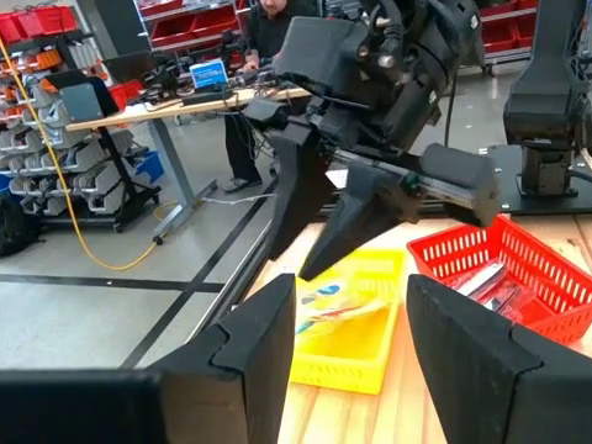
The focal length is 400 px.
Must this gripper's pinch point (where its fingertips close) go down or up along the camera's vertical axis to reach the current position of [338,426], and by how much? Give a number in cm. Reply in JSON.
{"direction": "down", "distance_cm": 14.7}

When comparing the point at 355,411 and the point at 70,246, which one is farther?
the point at 70,246

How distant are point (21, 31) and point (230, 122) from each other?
1.241m

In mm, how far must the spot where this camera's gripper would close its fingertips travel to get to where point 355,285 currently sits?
318

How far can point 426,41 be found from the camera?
237 mm

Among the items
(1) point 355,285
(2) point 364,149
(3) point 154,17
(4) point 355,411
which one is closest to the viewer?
(2) point 364,149

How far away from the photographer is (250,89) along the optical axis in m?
2.033

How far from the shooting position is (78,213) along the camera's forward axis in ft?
9.422

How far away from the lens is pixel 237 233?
243.5 cm

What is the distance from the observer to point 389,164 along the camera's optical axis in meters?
0.228

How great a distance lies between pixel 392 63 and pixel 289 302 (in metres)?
0.153

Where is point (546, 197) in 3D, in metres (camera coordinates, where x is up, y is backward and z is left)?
(0.031, -0.487, -0.318)

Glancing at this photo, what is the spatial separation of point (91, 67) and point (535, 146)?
2.659 meters

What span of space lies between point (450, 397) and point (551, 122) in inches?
17.73

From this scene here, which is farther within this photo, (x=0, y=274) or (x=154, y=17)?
(x=154, y=17)

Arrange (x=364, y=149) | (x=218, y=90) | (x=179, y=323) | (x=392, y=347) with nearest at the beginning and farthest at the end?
(x=364, y=149) < (x=392, y=347) < (x=179, y=323) < (x=218, y=90)

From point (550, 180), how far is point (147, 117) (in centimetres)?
205.5

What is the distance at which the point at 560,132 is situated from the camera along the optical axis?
425mm

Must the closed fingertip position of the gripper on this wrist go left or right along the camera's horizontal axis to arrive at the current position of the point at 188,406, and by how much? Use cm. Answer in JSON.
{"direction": "left", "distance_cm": 2.7}

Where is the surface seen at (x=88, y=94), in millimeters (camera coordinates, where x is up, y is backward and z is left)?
(703, -2256, 1142)

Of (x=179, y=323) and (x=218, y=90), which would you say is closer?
(x=179, y=323)

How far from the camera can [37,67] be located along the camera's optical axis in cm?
239.6

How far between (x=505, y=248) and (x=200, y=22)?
472.8 centimetres

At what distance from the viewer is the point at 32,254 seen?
112.20 inches

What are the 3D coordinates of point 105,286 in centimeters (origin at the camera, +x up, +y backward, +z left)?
(-36.1, -226.6, 105.6)

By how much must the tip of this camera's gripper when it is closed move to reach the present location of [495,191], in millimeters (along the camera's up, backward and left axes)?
(35, -89, -85)

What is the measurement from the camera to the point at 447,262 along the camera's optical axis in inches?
16.85
